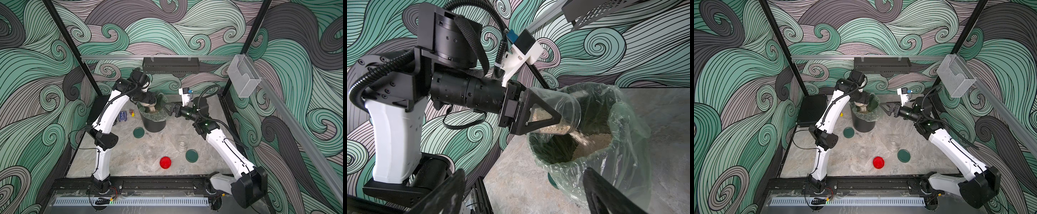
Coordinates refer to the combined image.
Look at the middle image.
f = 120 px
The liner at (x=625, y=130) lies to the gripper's right.
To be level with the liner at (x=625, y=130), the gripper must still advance 8.1 cm.
